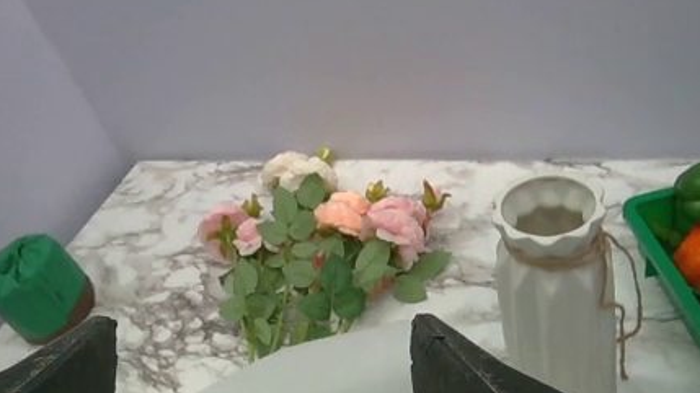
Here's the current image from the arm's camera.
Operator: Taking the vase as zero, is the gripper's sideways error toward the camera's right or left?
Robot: left
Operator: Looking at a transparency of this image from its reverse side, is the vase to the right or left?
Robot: left
